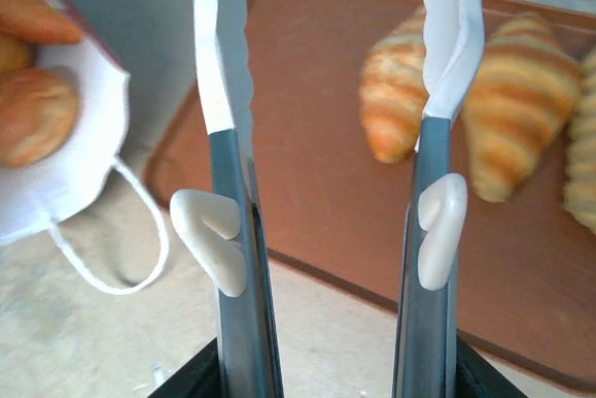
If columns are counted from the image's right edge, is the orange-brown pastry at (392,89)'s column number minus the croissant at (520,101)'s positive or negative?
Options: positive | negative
positive
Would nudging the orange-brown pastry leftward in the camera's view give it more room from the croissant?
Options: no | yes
yes
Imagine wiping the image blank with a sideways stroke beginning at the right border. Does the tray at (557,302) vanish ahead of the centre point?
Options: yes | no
yes
